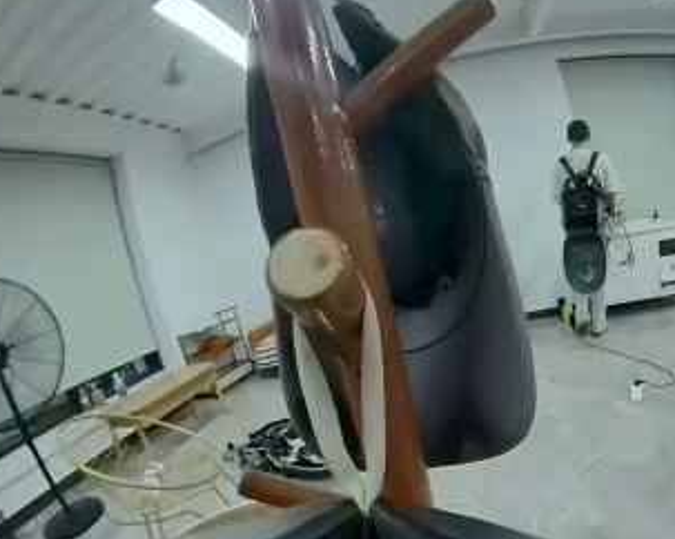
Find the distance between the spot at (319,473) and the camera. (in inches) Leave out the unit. 65.7
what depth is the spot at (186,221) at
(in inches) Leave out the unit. 181.9
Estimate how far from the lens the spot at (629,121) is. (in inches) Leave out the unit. 131.4
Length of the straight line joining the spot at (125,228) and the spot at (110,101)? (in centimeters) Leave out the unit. 149.4
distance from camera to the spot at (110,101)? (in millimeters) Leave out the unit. 3343
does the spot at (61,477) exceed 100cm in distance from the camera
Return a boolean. True
